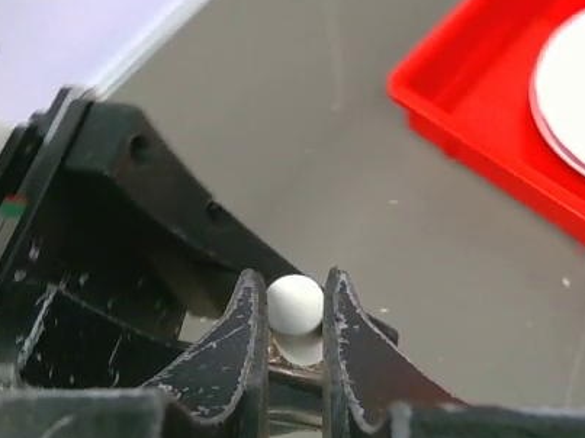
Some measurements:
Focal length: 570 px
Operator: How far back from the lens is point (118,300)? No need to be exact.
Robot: I'd say 16 centimetres.
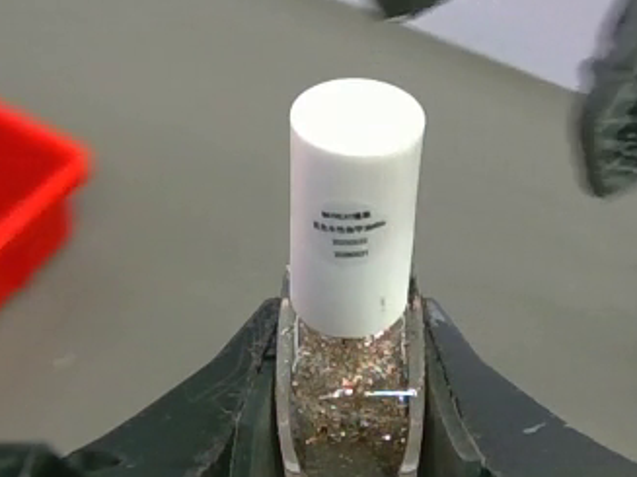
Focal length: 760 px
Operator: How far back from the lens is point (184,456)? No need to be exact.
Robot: I'd say 8 centimetres.
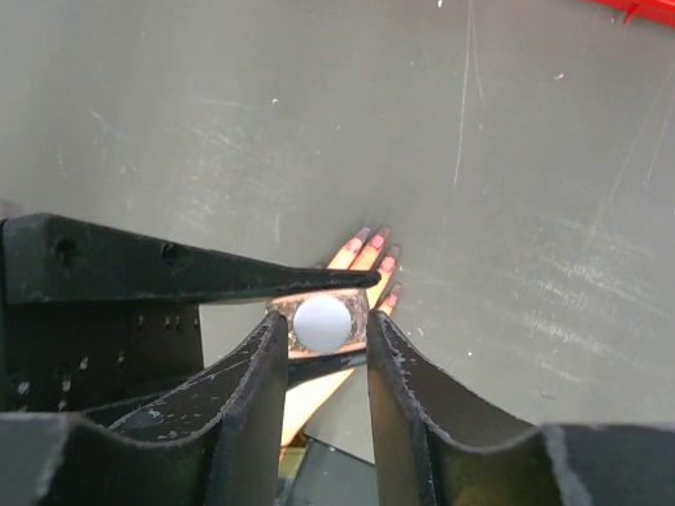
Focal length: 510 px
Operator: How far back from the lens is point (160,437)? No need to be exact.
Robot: I'd say 6 centimetres.
